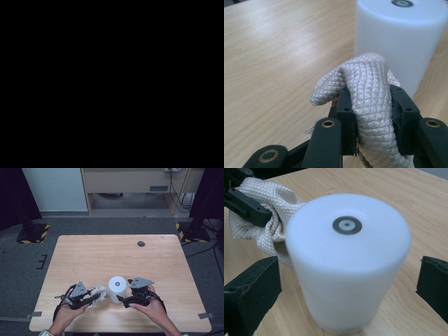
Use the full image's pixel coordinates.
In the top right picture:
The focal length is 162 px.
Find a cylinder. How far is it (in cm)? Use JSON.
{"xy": [401, 41], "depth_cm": 13.0}
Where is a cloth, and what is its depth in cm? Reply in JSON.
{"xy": [371, 97], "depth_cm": 8.1}
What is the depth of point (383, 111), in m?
0.08
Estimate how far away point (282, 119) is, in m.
0.20
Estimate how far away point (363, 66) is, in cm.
9.2
